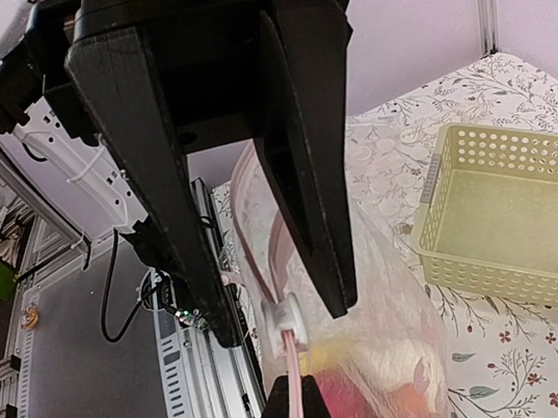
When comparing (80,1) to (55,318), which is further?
(55,318)

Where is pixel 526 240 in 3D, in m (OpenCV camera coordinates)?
(0.307, 0.039, 0.365)

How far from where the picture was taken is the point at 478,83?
58.9cm

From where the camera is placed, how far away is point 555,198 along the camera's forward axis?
0.379 m

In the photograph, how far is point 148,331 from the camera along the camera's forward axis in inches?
19.56

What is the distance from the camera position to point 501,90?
0.553m

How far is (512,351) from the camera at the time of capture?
0.298 m

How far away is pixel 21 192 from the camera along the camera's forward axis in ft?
1.823

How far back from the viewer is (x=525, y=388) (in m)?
0.267

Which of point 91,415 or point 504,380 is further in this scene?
point 91,415

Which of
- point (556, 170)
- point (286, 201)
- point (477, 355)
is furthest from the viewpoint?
point (556, 170)

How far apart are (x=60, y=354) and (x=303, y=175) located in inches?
26.03

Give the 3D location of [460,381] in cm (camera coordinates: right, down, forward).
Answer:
(18.7, 17.9, 30.3)

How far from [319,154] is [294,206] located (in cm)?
2.8

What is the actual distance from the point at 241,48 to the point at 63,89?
0.178 feet

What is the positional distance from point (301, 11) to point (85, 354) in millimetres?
622

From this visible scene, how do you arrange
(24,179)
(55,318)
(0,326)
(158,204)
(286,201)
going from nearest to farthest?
1. (158,204)
2. (286,201)
3. (24,179)
4. (55,318)
5. (0,326)

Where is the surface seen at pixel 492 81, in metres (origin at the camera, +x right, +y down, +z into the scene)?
(0.416, -0.251, 0.577)

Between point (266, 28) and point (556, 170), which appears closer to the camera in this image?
point (266, 28)

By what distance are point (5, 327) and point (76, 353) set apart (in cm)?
220.0

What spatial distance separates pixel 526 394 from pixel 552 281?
0.119 meters

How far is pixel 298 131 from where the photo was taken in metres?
0.081

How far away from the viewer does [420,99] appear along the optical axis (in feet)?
2.023
